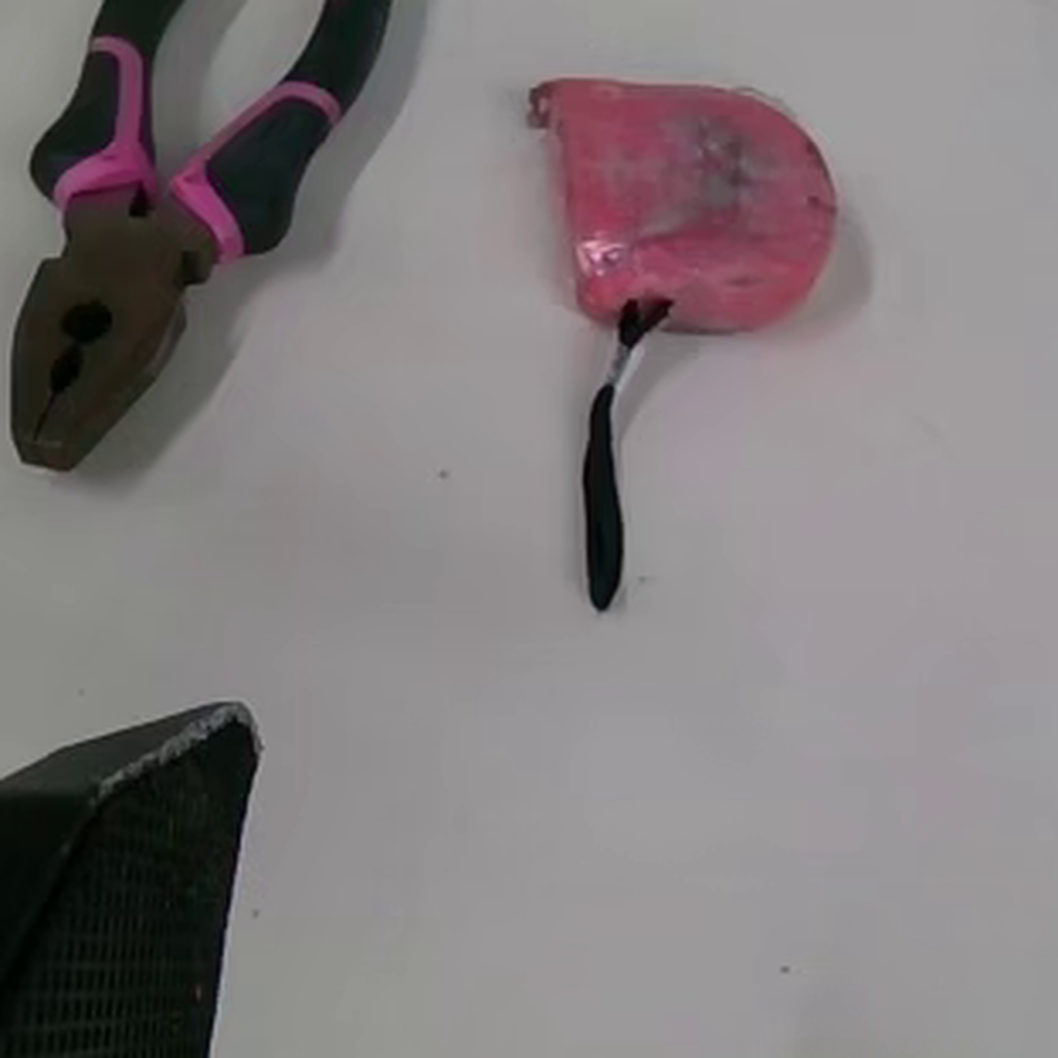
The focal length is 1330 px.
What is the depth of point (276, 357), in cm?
24.7
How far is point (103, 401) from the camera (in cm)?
22.4
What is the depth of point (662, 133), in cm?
27.0
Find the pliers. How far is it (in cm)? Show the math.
Position in the image: (140, 239)
Opposite edges: (58, 122), (282, 234)
Apparent size = √((282 - 58)² + (234 - 122)²) = 250 px
Actual size ≈ 4.8 cm
Distance from the camera = focal length · actual size / apparent size = 1330 · 4.8 / 250 = 25.5 cm
